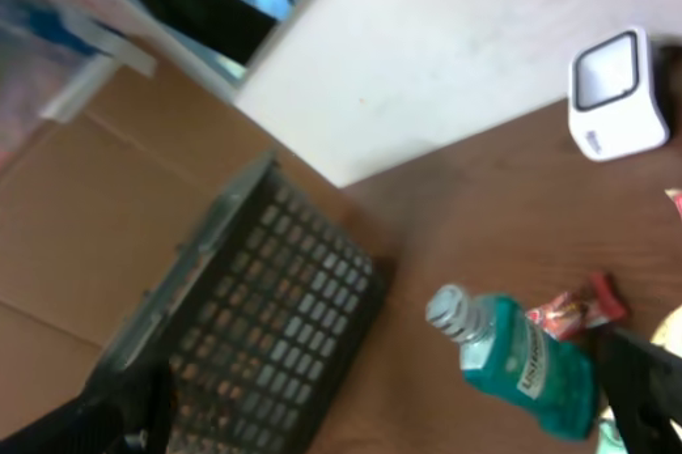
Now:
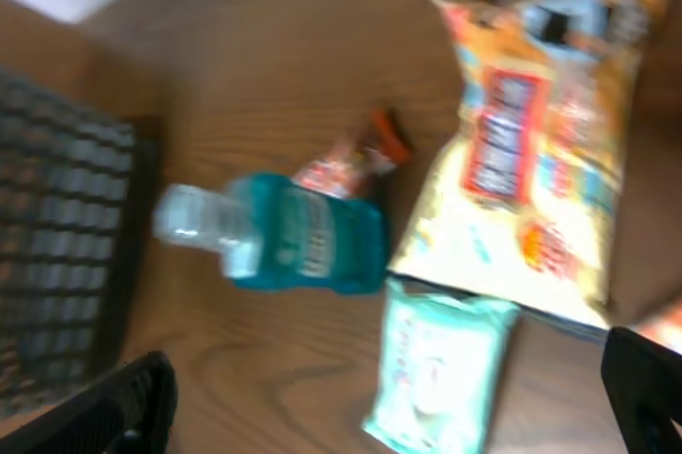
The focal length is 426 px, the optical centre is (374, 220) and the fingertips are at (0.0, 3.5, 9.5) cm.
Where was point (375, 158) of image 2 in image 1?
[588, 311]
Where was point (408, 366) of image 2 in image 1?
out of view
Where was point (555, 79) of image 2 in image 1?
out of view
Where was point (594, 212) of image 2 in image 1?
out of view
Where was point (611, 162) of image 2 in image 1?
out of view
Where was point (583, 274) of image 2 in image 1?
out of view
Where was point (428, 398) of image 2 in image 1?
out of view
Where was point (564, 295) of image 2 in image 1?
out of view
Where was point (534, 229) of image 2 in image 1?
out of view
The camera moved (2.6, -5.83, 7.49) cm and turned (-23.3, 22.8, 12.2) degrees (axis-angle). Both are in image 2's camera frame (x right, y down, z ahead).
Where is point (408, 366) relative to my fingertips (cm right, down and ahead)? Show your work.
In image 1: out of view, so can't triangulate
Estimated depth ≈ 26.9 cm
Right of the camera = (x − centre x) × depth / focal length = (408 − 374) × 26.9 / 426 = 2.1 cm
Down from the camera = (y − centre y) × depth / focal length = (366 − 220) × 26.9 / 426 = 9.2 cm
Offset = (right, down, depth) − fingertips = (2.1, 9.2, 26.9) − (0.0, 3.5, 9.5) = (2.1, 5.7, 17.4) cm
If I closed now, would that point be between the fingertips? no
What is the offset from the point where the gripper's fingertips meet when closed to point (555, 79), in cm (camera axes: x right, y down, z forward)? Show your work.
In image 1: out of view, so can't triangulate
Estimated depth ≈ 25.6 cm
Right of the camera ≈ 11.0 cm
Down from the camera ≈ -8.6 cm
Offset = (right, down, depth) − fingertips = (11.0, -8.6, 25.6) − (0.0, 3.5, 9.5) = (11.0, -12.1, 16.1) cm
If I closed now, would that point be between the fingertips? no
